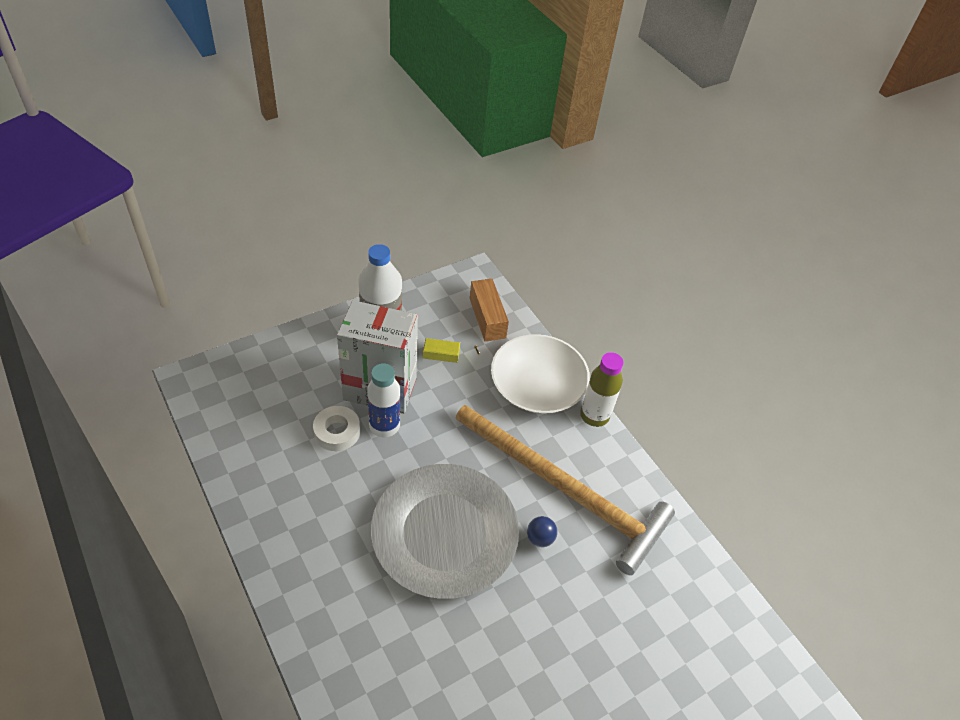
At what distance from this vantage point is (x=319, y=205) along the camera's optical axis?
2.66m

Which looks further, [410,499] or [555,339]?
[555,339]

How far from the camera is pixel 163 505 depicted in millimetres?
1942

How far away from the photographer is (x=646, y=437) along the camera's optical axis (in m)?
2.17

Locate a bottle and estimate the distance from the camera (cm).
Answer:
(602,390), 111.4 cm

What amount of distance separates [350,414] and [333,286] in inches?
53.45

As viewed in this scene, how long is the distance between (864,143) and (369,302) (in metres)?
2.68

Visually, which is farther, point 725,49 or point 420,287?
point 725,49

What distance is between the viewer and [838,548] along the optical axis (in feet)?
6.59

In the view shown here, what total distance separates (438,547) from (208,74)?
2.63m

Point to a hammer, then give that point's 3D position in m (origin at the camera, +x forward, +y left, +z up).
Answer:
[578,492], at (1.082, -0.132, -0.178)

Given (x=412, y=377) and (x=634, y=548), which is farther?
(x=412, y=377)

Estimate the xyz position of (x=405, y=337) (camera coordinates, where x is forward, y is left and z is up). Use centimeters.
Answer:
(106.7, 9.9, 3.0)

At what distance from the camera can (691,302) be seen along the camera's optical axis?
2510 millimetres

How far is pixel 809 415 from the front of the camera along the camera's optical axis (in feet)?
7.43

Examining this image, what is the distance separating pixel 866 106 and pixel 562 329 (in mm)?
1865

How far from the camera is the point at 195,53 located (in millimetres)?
3164

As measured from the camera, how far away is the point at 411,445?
44.74 inches

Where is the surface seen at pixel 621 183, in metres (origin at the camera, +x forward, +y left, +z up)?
(2.855, -0.502, 0.626)
